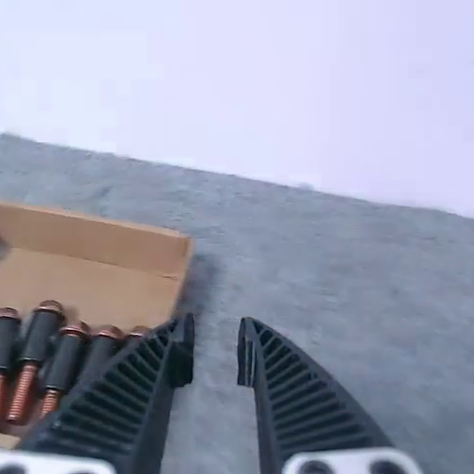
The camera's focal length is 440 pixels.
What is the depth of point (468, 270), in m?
0.349
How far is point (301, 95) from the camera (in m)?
0.362
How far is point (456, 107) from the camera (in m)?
0.345
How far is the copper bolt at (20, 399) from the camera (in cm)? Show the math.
Real size: about 3.2 cm
Edges: (14, 424), (30, 363)
Size in the image = sqrt((30 - 14)^2 + (424 - 363)^2) = 63 px
Depth = focal length * real size / size in the image = 440 * 3.2 / 63 = 22.3 cm
